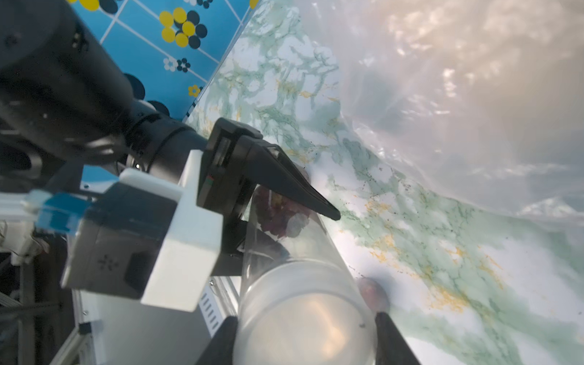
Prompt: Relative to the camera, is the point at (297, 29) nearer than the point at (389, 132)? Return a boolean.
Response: false

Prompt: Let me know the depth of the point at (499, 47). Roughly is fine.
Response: 7 cm

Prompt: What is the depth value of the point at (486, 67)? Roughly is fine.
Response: 7 cm

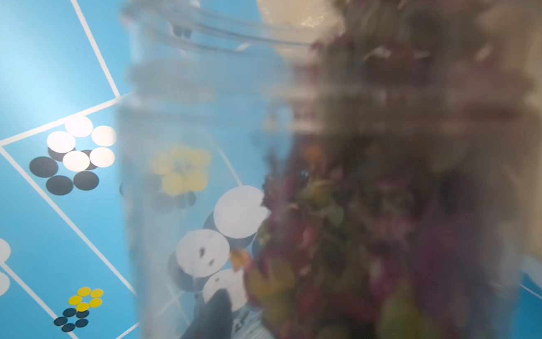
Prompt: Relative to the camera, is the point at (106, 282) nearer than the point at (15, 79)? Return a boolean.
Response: false

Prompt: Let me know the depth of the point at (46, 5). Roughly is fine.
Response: 31 cm

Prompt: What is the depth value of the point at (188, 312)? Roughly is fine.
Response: 21 cm

